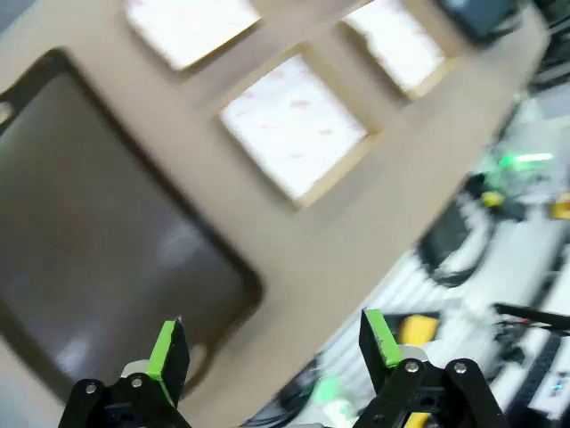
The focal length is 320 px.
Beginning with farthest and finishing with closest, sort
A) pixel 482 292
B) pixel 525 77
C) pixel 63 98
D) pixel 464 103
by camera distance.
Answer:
pixel 482 292
pixel 525 77
pixel 464 103
pixel 63 98

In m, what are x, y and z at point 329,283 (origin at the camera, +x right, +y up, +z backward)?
(0.053, -0.076, -0.370)

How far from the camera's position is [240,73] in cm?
34.3

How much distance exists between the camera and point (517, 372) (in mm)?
627

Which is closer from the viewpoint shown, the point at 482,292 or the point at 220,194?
the point at 220,194

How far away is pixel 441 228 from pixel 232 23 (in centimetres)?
49.1

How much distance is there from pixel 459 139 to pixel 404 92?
0.371 feet

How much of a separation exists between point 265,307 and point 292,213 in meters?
0.11

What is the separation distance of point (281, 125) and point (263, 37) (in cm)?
11.5

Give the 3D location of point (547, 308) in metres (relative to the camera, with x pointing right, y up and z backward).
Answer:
(0.679, -0.232, -0.610)

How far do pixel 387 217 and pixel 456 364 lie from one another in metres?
0.31

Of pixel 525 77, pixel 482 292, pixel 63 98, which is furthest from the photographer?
pixel 482 292

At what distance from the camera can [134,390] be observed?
85 millimetres

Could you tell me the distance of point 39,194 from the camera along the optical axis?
291 millimetres

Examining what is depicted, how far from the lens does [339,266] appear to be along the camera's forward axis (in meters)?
0.37

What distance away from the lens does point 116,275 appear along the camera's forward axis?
31.2cm

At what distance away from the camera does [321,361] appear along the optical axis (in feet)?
1.71

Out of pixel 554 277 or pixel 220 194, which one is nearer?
pixel 220 194

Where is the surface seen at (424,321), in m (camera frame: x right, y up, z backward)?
(0.258, -0.190, -0.537)

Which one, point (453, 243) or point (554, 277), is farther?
point (554, 277)

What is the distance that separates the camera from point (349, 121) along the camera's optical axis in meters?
0.37

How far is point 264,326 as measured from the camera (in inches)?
13.85

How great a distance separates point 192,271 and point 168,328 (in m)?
0.22
